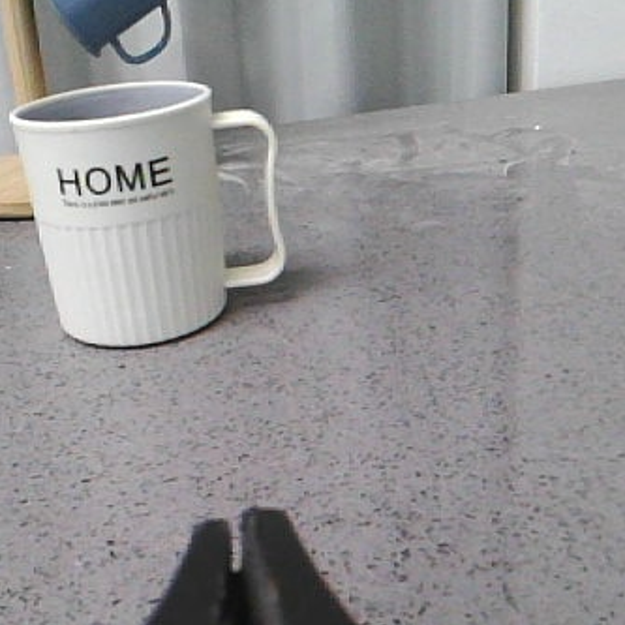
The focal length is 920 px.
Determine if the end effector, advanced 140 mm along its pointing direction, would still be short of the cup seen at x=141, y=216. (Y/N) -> Y
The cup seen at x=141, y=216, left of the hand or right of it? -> left
